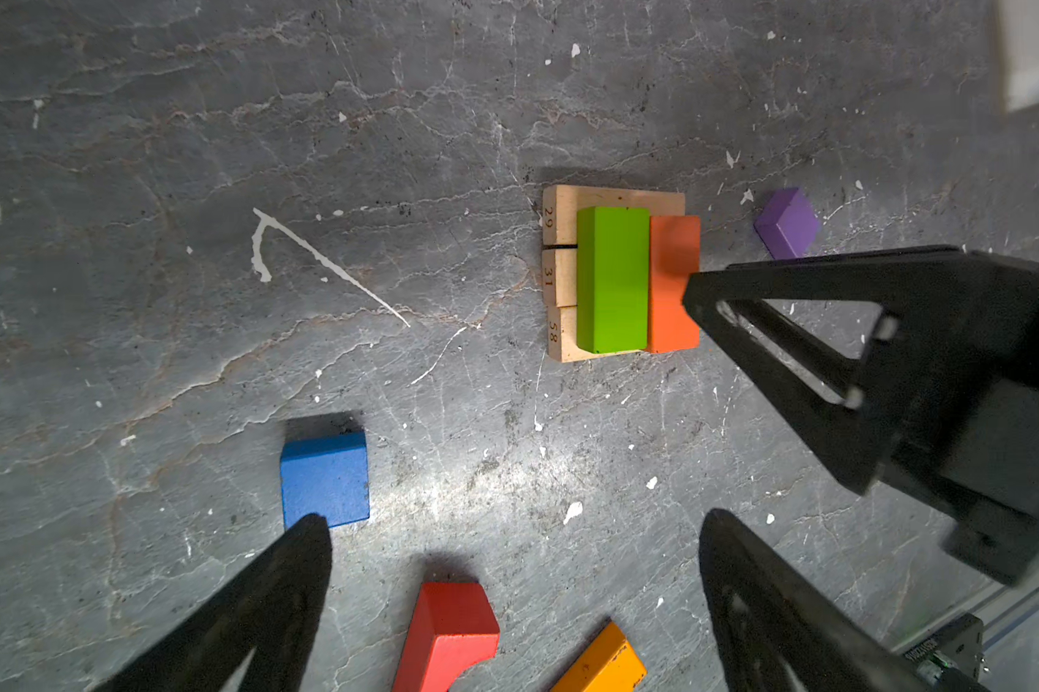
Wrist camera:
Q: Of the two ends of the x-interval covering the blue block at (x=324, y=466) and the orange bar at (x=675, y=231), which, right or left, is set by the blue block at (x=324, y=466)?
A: left
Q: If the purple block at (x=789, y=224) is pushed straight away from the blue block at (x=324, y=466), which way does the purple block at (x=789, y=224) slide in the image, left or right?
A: right
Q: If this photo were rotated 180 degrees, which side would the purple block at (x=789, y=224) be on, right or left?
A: left
